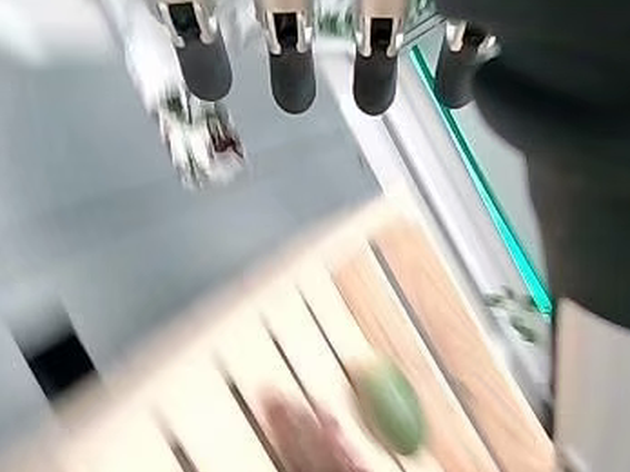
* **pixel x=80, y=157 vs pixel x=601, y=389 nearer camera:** pixel x=601, y=389
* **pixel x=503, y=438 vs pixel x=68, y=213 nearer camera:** pixel x=68, y=213
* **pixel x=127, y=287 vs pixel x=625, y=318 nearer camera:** pixel x=625, y=318
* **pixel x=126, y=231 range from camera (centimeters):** 40.0
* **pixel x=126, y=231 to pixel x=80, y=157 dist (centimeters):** 5.7
